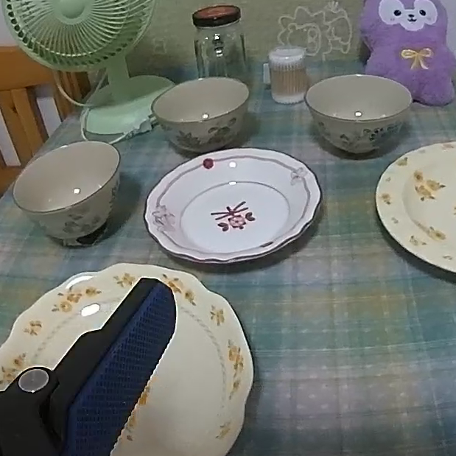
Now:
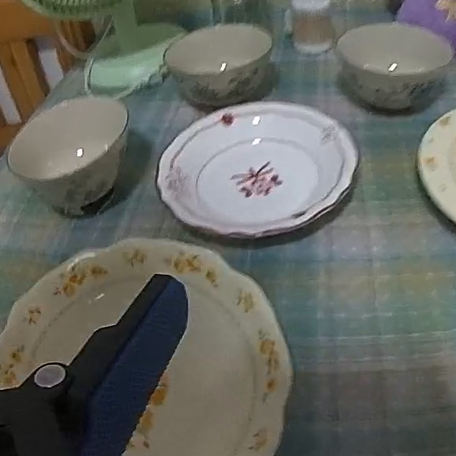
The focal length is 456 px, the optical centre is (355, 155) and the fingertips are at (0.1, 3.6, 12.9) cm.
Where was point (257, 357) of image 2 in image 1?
[225, 362]
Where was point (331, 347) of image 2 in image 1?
[293, 358]
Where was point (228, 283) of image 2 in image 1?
[203, 301]
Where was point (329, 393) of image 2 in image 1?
[290, 397]
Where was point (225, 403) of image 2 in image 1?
[195, 400]
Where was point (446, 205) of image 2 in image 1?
[398, 235]
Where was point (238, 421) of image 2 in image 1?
[206, 416]
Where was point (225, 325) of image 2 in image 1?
[199, 335]
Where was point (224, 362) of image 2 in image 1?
[196, 365]
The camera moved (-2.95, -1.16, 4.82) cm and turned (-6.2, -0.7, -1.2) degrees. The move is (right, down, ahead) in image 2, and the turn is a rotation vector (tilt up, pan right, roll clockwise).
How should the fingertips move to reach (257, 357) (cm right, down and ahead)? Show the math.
In image 1: (225, 362)
Lens distortion: too large to triangulate
Depth: about 25.6 cm
Right of the camera: about -6.1 cm
Down from the camera: about 12.4 cm
Offset = (right, down, depth) - fingertips = (-6.1, 12.4, 25.6) - (0.1, 3.6, 12.9) = (-6.2, 8.8, 12.7) cm
Would the fingertips close on that exact spot? no
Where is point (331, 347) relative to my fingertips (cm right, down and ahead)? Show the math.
In image 1: (293, 358)
Lens distortion: too large to triangulate
Depth: about 28.8 cm
Right of the camera: about -1.6 cm
Down from the camera: about 13.0 cm
Offset = (right, down, depth) - fingertips = (-1.6, 13.0, 28.8) - (0.1, 3.6, 12.9) = (-1.7, 9.4, 15.9) cm
Would the fingertips close on that exact spot? no
